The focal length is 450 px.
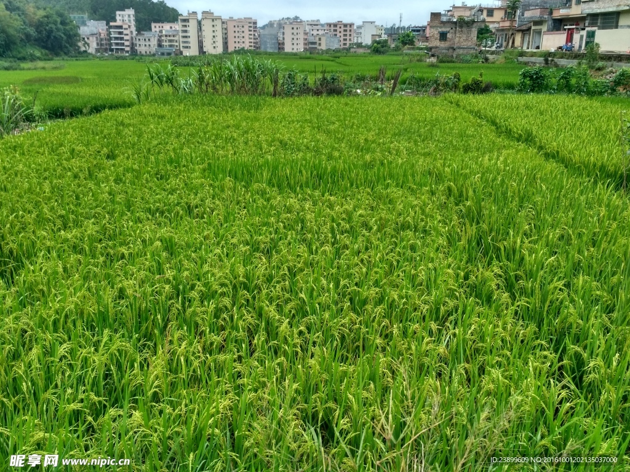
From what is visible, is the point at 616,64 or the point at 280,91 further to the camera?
the point at 616,64

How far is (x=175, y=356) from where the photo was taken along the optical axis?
194 cm

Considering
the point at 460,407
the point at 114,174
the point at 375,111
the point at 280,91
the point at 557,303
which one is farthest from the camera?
the point at 280,91

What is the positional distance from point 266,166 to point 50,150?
2916 millimetres

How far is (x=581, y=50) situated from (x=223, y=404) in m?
36.1

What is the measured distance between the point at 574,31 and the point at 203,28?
5864cm

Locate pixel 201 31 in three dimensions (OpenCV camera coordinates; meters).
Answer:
(-19.31, -34.80, 76.06)

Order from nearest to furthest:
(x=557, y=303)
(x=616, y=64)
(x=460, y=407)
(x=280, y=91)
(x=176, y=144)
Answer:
1. (x=460, y=407)
2. (x=557, y=303)
3. (x=176, y=144)
4. (x=280, y=91)
5. (x=616, y=64)

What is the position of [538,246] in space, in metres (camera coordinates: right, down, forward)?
(1.45, 0.07, 2.91)

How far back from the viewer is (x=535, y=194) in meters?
4.01

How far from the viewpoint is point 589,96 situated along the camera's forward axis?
12.9m

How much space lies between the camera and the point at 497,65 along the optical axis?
26.3 m

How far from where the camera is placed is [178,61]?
29.9 meters

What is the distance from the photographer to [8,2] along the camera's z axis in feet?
170

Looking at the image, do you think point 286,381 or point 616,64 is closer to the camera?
point 286,381

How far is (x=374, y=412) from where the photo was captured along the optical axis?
1.63 meters

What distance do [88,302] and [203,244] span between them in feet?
2.83

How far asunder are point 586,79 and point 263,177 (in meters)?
13.0

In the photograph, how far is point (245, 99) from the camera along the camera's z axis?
10.3m

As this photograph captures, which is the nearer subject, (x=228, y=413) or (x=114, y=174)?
(x=228, y=413)

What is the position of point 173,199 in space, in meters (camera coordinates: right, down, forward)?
(-1.24, -0.32, 3.92)

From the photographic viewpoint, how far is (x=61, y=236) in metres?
3.14

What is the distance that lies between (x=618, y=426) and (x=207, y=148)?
16.4ft
